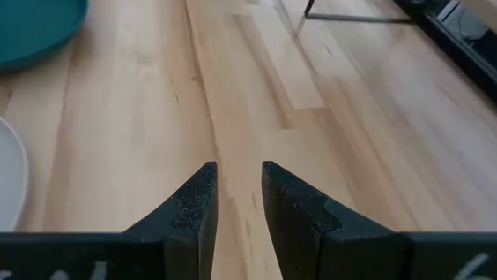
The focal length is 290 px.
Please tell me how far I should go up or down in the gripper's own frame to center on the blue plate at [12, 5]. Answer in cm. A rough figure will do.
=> up by 7
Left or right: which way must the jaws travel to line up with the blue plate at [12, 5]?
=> left
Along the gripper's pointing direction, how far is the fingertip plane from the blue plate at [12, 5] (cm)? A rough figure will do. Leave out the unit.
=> 27
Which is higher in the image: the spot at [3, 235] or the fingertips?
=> the fingertips
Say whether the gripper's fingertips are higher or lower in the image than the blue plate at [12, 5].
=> lower
